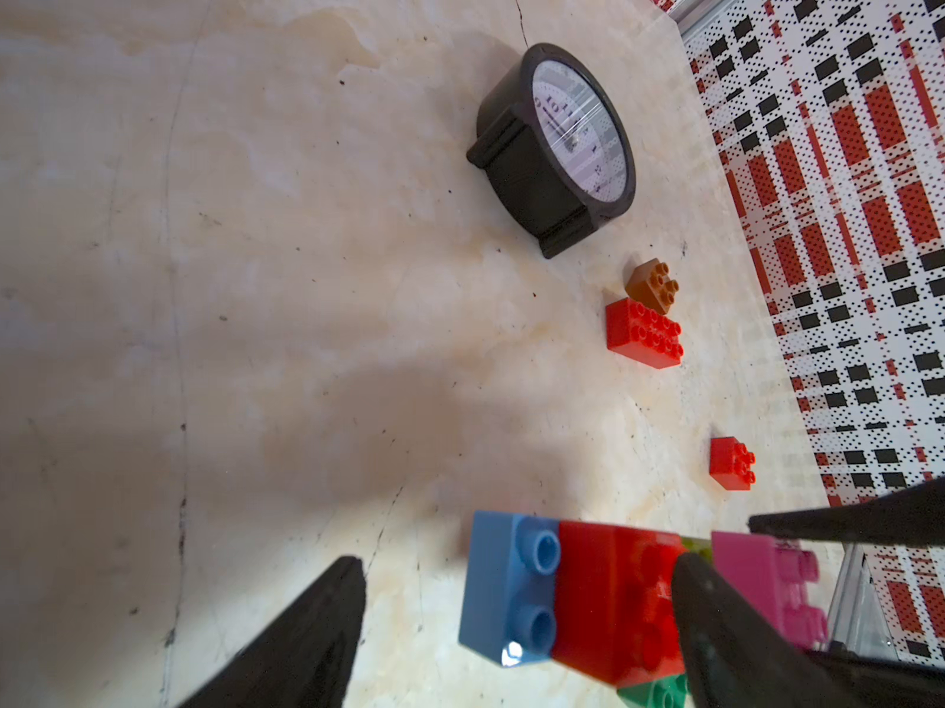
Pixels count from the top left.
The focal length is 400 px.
Prompt: To spot the red block at 642,333 near the end of an edge-to-edge sweep of the photo, should the sweep begin at the right or left edge?
Response: Left.

Prompt: Which is nearer to bumping into the top border of the picture: the red block at 642,333 or the black alarm clock?
Response: The black alarm clock.

Prompt: Would the black alarm clock have a smaller row number than the red block at 642,333 in an image array where row 0 is the top?
Response: Yes.

